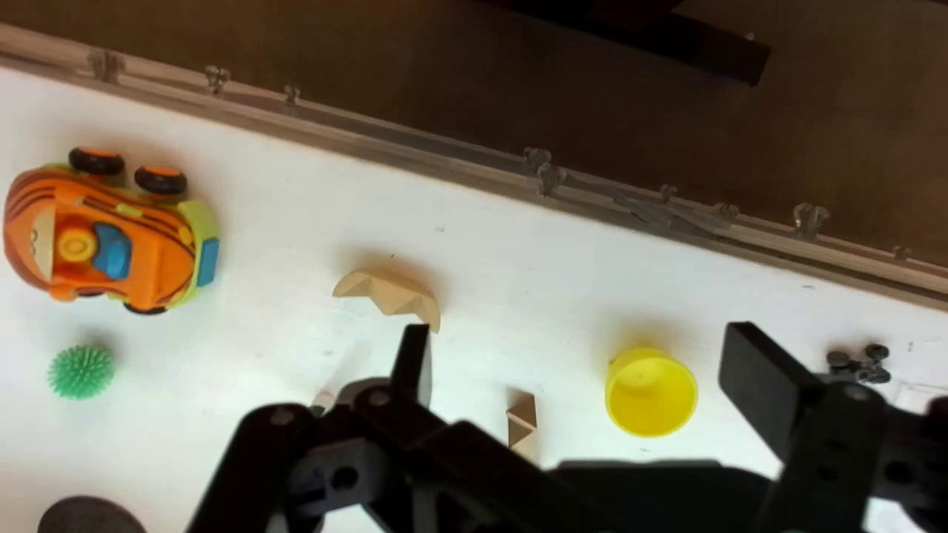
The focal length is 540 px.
Q1. Could you work out the distance between the small yellow bowl near column 652, row 392 and the green spiky ball near column 81, row 371 in centimetres?
A1. 38.5 cm

Q2. Planning a pinch grasp on the small yellow bowl: how wide is it in centimetres?
A2. 6.0 cm

Q3. How much distance separates the camera from the small yellow bowl in centimetres?
A3. 36.1 cm

